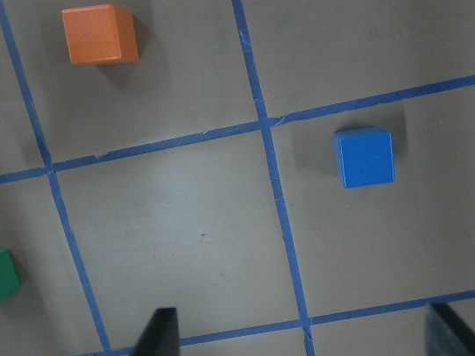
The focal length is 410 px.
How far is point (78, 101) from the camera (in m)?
0.436
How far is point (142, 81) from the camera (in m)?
0.429
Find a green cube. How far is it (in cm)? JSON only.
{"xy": [3, 281], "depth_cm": 45.9}
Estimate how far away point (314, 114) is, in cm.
42.8
